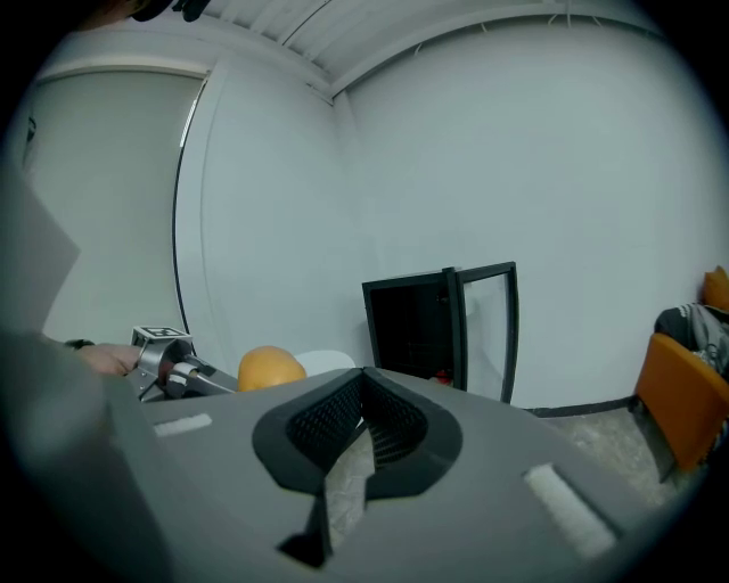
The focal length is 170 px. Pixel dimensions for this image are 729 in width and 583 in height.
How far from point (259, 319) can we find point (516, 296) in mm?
1091

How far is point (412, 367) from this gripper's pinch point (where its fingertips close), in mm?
961

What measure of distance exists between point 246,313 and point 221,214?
0.47 meters

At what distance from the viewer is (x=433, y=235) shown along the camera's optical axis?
34.96 inches

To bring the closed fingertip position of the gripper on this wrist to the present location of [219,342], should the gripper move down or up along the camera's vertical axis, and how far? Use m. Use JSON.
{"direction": "down", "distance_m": 0.162}

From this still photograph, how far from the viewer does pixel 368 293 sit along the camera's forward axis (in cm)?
72.4

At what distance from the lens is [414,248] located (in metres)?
0.96

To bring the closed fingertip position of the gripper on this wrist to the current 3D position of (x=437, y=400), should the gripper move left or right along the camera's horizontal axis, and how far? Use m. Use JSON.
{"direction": "right", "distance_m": 0.041}

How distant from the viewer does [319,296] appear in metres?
0.94

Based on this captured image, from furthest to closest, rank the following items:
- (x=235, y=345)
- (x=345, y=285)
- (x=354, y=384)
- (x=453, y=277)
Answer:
1. (x=345, y=285)
2. (x=235, y=345)
3. (x=453, y=277)
4. (x=354, y=384)

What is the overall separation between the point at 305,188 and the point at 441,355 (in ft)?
4.04

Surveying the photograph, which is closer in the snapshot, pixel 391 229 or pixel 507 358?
pixel 507 358

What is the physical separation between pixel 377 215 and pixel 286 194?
0.57 meters

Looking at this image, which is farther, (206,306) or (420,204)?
(420,204)

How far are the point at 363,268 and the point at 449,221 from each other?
2.014ft

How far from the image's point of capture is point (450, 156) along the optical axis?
0.75 meters

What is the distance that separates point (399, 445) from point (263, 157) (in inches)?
47.87

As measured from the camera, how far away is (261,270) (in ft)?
2.40

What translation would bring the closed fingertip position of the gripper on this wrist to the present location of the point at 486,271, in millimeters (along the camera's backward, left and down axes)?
(-407, -422, -118)

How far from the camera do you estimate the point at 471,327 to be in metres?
0.52

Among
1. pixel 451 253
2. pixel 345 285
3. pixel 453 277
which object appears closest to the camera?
pixel 453 277

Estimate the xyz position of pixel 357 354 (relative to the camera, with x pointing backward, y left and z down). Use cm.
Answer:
(-108.1, 5.2, 41.8)

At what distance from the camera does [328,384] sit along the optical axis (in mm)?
85

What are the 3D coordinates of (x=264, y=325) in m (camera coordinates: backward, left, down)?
(-0.720, 0.461, 0.159)

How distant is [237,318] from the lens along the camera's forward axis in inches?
25.14

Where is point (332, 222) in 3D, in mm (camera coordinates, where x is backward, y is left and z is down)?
(-1048, 211, -436)

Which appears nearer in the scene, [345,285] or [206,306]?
[206,306]
